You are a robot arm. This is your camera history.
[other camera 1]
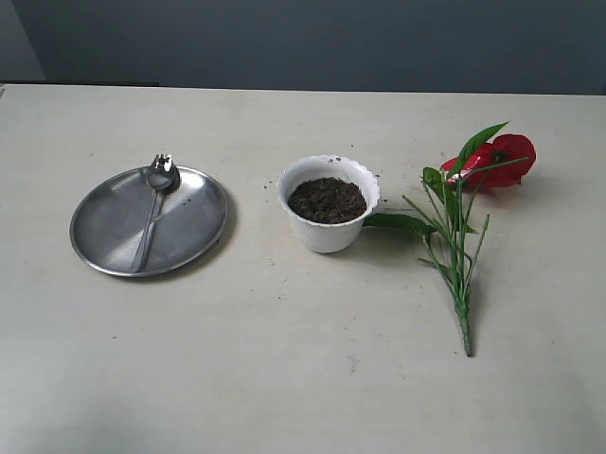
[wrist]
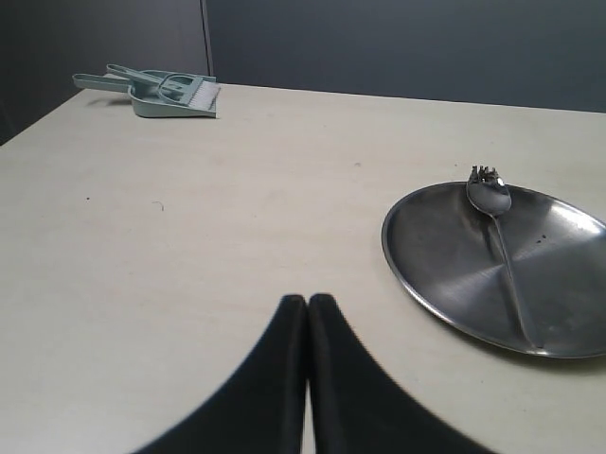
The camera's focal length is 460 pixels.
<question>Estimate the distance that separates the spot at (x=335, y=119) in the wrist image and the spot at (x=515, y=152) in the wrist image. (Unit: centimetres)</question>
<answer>22 centimeters.</answer>
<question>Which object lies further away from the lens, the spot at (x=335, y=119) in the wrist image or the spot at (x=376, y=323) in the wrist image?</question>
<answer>The spot at (x=335, y=119) in the wrist image.</answer>
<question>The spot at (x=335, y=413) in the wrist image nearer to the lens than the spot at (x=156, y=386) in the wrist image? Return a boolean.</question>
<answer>True</answer>
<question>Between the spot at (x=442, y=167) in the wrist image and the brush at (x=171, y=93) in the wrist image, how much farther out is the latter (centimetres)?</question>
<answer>12 centimeters.</answer>
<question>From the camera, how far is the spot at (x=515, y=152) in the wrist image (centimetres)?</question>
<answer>54 centimeters.</answer>
